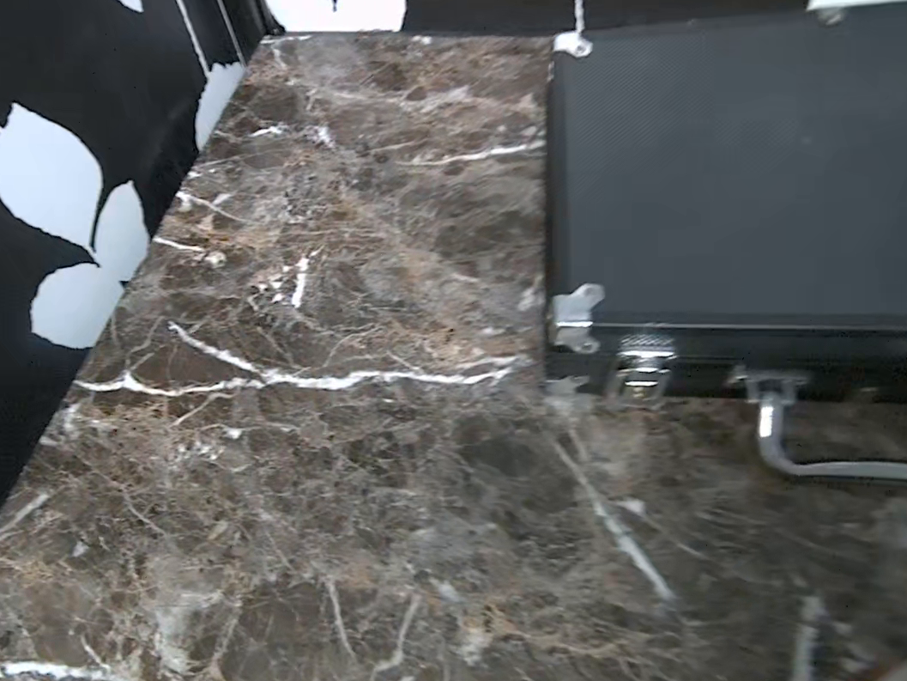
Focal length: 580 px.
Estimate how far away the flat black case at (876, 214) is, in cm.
29.4
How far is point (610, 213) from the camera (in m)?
0.29
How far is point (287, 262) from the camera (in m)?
0.40
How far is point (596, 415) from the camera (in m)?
0.31
